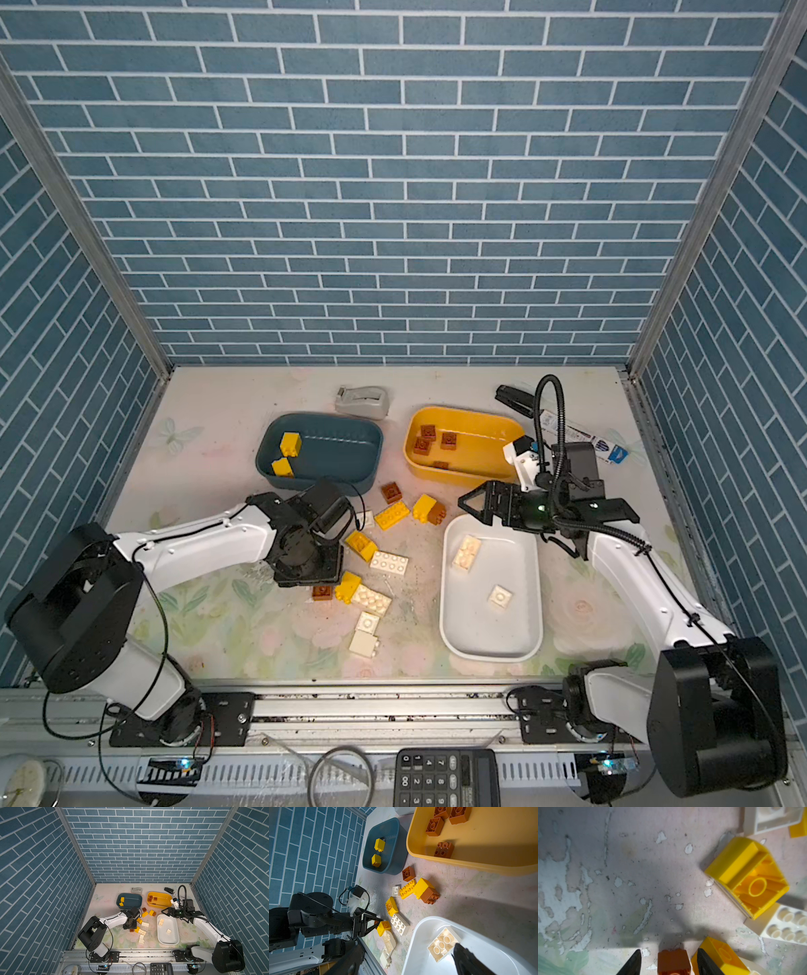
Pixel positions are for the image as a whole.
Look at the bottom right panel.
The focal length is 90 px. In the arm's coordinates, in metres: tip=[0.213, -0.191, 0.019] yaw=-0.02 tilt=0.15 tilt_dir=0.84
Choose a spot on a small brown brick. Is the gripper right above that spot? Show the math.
Small brown brick: at (674, 961)
Where the gripper would land: (667, 942)
Gap right in the image: about 0.005 m
Gap up in the image: about -0.006 m
Image right, in the arm's axes = (cos(yaw), sin(yaw)) = (cos(-0.02), sin(-0.02)) = (1.000, -0.020)
Image up, in the arm's axes = (-sin(yaw), cos(yaw)) = (0.020, 1.000)
Move = gap right * image right + gap up * image up = 0.005 * (1.000, -0.020) + (-0.006) * (0.020, 1.000) = (0.005, -0.006) m
New position = tip + move = (0.213, -0.191) + (0.005, -0.006) = (0.218, -0.197) m
Length of the move = sqrt(0.005^2 + (-0.006)^2) = 0.008 m
Lined up (within 0.02 m)? 0.008 < 0.02, so yes
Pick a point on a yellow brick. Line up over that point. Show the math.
Yellow brick: at (720, 955)
Where the gripper would land: (667, 942)
Gap right in the image: about 0.043 m
Gap up in the image: about 0.009 m (measured parallel to the ground, though from here the point appears below the landing spot)
Image right, in the arm's axes = (cos(yaw), sin(yaw)) = (cos(-0.02), sin(-0.02)) = (1.000, -0.020)
Image up, in the arm's axes = (-sin(yaw), cos(yaw)) = (0.020, 1.000)
Move = gap right * image right + gap up * image up = 0.043 * (1.000, -0.020) + 0.009 * (0.020, 1.000) = (0.043, 0.008) m
New position = tip + move = (0.213, -0.191) + (0.043, 0.008) = (0.256, -0.183) m
Length of the move = sqrt(0.043^2 + 0.008^2) = 0.044 m
Lined up to begin with (within 0.02 m)? 0.044 >= 0.02, so no
